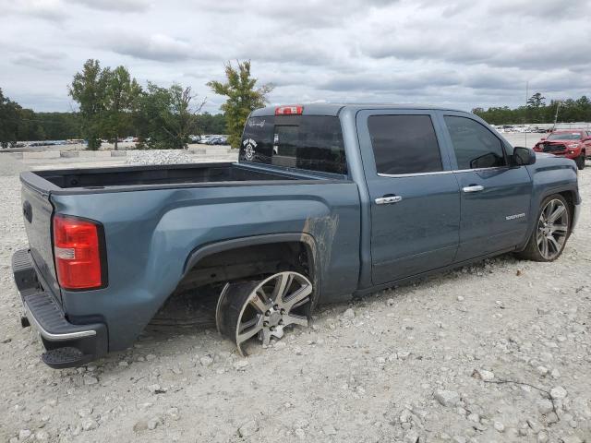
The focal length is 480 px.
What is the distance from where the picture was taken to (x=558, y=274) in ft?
16.6

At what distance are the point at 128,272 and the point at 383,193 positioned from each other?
1.96 meters

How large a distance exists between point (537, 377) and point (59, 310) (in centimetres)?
297

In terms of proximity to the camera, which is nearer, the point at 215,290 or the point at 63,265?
the point at 63,265

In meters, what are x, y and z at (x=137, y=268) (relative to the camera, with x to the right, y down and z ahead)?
(-0.90, 0.27, 2.73)

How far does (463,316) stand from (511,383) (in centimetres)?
106

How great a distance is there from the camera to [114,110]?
48.7 metres

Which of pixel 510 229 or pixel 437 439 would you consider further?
pixel 510 229

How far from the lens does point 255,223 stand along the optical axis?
10.2 feet

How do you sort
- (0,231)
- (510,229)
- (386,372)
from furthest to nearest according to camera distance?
(0,231)
(510,229)
(386,372)

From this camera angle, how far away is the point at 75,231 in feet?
8.36

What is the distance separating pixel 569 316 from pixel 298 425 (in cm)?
265

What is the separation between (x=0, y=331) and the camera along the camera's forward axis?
3.77m

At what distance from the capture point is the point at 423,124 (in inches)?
162

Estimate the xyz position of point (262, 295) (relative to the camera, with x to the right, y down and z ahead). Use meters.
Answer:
(-0.23, 0.53, 3.42)

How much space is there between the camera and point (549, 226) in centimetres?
543

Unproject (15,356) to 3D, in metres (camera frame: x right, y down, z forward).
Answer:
(-1.98, 0.95, 3.39)

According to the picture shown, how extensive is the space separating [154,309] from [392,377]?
5.08 feet

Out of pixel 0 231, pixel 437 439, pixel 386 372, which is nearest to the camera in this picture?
pixel 437 439

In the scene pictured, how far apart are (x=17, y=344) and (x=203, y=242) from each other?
6.04ft

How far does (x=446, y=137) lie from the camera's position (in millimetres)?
4246

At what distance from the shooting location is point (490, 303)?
4.29 metres

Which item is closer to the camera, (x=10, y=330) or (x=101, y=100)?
(x=10, y=330)
